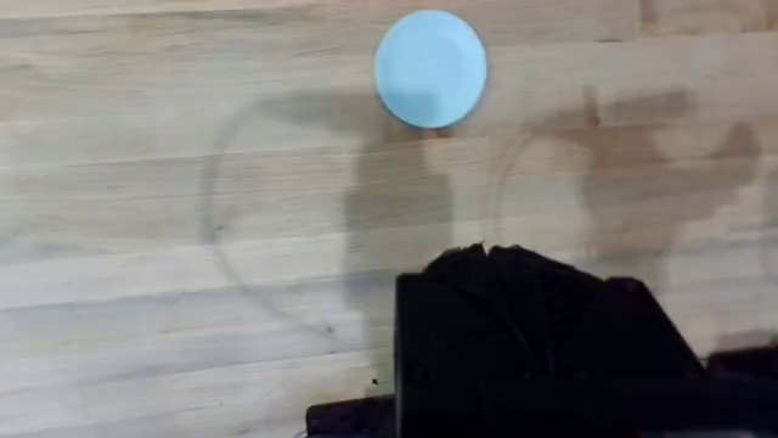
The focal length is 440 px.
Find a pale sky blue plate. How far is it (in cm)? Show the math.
Location: (430, 55)
Opposite edges: (375, 69), (486, 69)
Size in pixels = 486 - 375 = 111 px
Real size ≈ 11.6 cm
Depth = focal length * real size / size in pixels = 440 * 11.6 / 111 = 46.0 cm
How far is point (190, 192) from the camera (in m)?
0.455
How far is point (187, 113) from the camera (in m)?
0.443
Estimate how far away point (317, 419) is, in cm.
50.0
